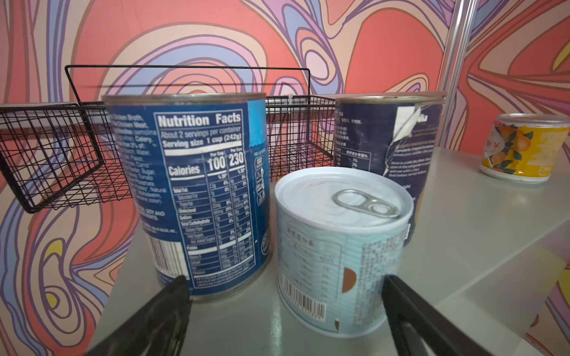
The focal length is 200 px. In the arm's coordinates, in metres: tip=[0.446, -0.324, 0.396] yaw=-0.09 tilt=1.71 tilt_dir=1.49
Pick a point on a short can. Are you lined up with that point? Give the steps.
Short can: at (324, 256)
Spot straight below the gripper: (285, 338)
Error right in the picture ≈ 0.018 m
Error up in the picture ≈ 0.002 m
Picture right, in the arm's axes = (cos(yaw), sin(yaw)) = (cos(-0.09), sin(-0.09)) = (0.996, -0.090)
Picture up, in the arm's axes = (-sin(yaw), cos(yaw)) = (0.090, 0.996)
Move = error right * picture right + error up * picture up = 0.018 * (0.996, -0.090) + 0.002 * (0.090, 0.996) = (0.018, 0.000) m
New position = tip + move = (0.446, -0.324) + (0.018, 0.000) = (0.464, -0.324) m
Distance to move = sqrt(0.018^2 + 0.000^2) = 0.018 m
Lined up (within 0.02 m)? 0.018 < 0.02, so yes
